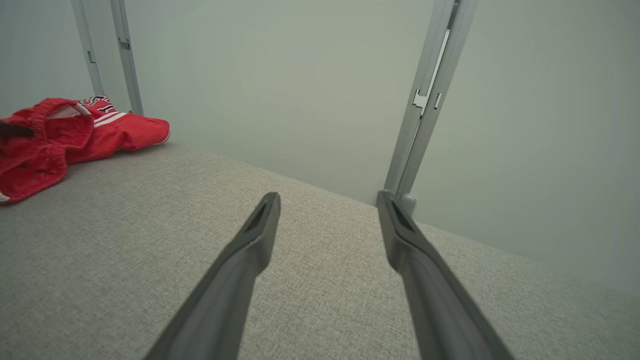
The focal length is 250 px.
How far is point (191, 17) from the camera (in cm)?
63.4
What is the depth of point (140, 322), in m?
0.16
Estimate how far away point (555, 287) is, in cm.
25.4
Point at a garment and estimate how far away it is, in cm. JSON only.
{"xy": [60, 135], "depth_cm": 30.3}
